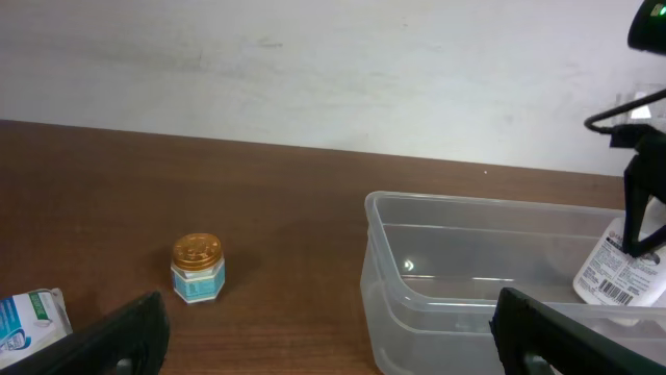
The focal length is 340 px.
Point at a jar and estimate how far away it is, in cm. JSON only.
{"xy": [198, 264], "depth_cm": 27.5}
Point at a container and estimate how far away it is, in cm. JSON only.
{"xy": [456, 248], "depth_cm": 35.0}
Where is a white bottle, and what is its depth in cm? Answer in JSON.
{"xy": [618, 279], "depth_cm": 33.5}
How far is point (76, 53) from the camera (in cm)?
51.9
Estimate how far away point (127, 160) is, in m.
0.494
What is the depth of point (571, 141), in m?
0.683
